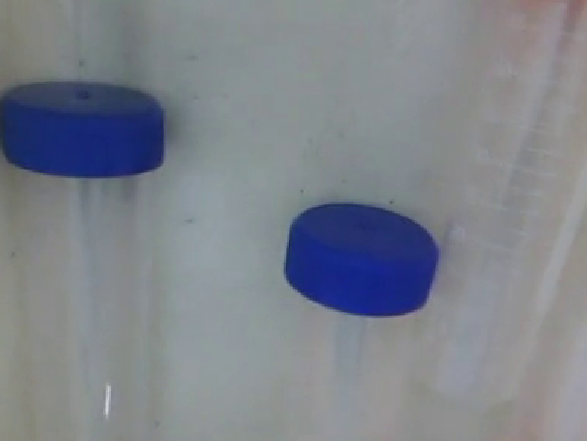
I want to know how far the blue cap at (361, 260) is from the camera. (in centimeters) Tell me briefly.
The camera is separated from the blue cap at (361, 260) by 16.0 cm.
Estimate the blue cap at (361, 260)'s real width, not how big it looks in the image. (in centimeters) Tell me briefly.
The blue cap at (361, 260) is approximately 3.3 cm in width.
